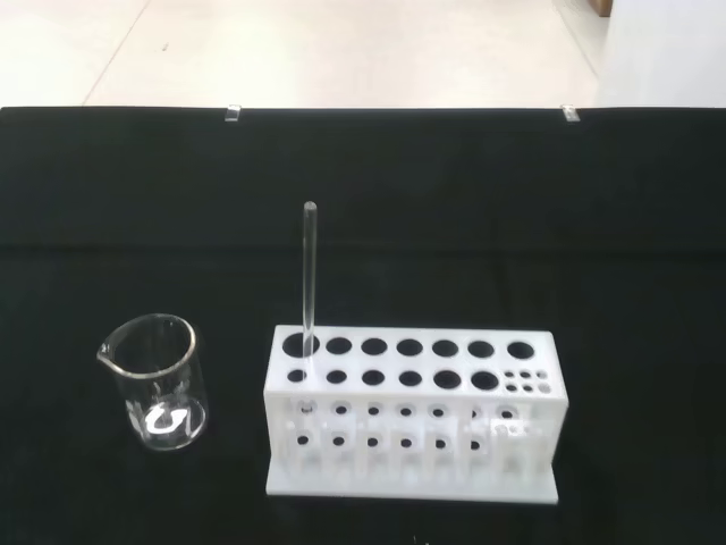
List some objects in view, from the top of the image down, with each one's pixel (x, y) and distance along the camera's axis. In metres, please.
1. clear plastic clip: [233, 112]; 1.025 m
2. clear plastic clip: [571, 114]; 1.025 m
3. glass stirring rod: [310, 218]; 0.445 m
4. glass beaker: [153, 359]; 0.584 m

